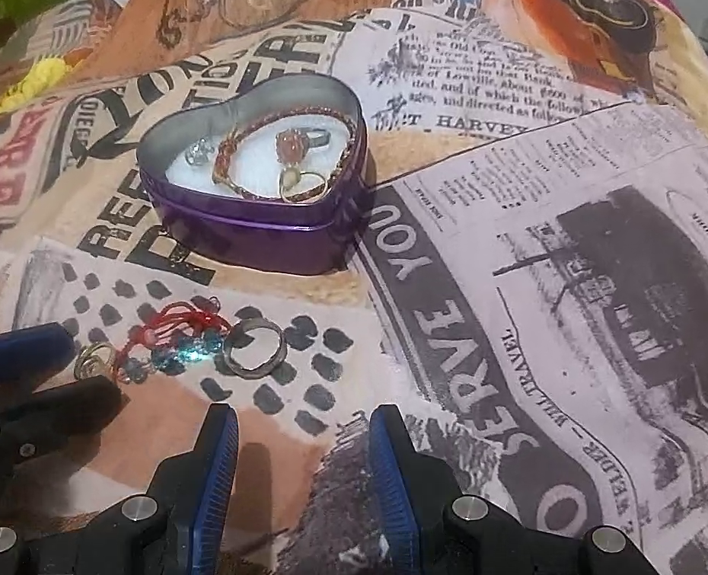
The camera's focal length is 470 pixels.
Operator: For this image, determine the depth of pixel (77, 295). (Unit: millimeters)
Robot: 169 millimeters.
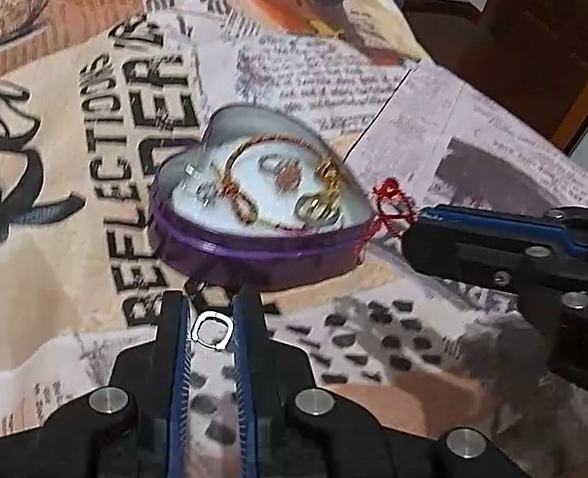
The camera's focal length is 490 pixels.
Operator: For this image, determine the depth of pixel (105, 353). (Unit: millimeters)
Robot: 167 millimeters.
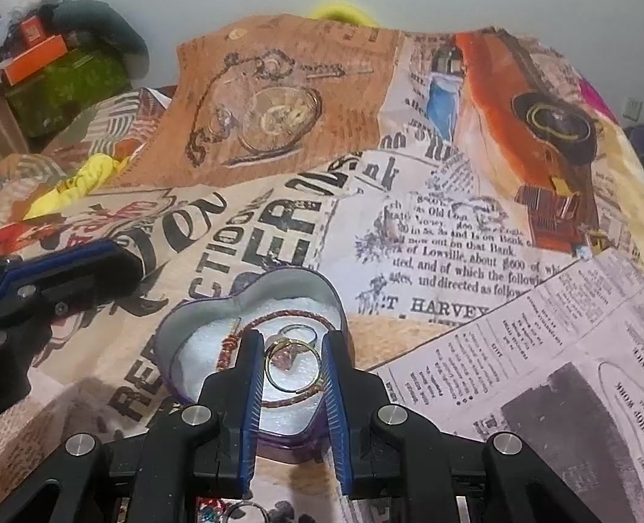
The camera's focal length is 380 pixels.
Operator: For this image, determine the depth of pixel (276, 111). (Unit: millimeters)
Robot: 522 millimeters.
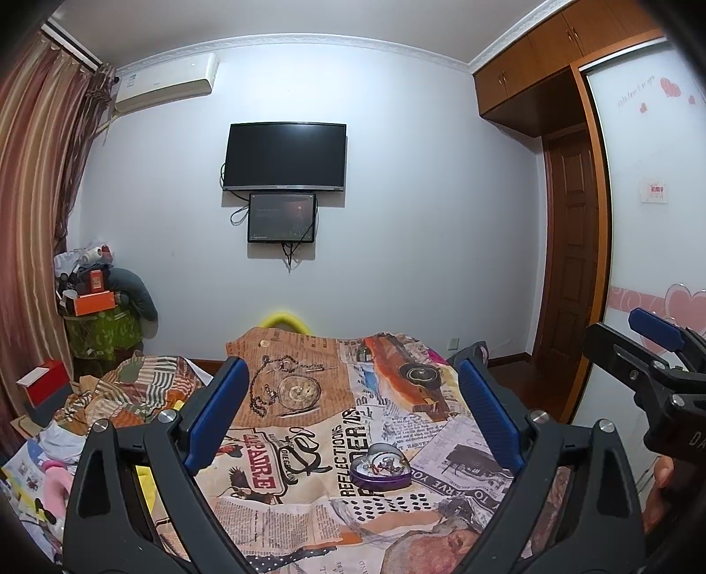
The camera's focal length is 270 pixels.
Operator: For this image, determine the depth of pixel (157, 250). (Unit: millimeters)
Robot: 1398 millimeters.
